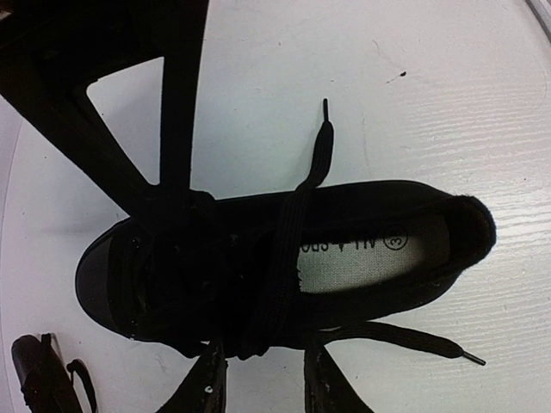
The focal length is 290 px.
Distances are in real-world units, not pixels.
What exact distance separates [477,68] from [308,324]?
193 mm

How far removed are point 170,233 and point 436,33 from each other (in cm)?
21.3

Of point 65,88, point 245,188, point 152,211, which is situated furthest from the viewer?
point 245,188

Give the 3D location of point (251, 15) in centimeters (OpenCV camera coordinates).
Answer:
(-1.5, -16.5, 22.5)

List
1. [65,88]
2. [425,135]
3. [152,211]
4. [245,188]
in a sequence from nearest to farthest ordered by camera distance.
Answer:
[65,88] < [152,211] < [425,135] < [245,188]

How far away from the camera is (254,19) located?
22.2 centimetres

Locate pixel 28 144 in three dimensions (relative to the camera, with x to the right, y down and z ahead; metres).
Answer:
(-0.375, -0.088, 0.349)

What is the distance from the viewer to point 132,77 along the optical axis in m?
0.267

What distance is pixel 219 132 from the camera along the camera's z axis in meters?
0.209

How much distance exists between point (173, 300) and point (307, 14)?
0.747 feet

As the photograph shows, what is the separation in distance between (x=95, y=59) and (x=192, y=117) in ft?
0.109

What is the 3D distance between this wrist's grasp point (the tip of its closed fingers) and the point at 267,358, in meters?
0.084

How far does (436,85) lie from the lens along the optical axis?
0.158 m

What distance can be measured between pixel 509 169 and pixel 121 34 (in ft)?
0.643

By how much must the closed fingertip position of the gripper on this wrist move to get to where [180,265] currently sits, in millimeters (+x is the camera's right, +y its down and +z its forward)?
(-42, -21, 40)

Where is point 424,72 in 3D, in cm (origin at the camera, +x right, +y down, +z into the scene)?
(10.3, -8.5, 16.3)

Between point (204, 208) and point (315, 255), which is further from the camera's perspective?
point (315, 255)

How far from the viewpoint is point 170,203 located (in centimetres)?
9.3

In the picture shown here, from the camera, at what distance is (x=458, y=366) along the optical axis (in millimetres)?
123

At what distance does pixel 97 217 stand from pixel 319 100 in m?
0.218

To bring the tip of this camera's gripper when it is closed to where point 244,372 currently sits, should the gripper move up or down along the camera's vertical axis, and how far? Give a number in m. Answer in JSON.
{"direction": "down", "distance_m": 0.058}

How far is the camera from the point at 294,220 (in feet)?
0.420

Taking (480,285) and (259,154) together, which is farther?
(259,154)

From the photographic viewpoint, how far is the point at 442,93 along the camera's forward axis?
0.512ft

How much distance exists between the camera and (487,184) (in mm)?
137

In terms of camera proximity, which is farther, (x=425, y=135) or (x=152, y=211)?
(x=425, y=135)

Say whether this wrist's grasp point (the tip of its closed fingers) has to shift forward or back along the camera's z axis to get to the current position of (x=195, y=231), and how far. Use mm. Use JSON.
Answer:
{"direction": "forward", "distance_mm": 36}
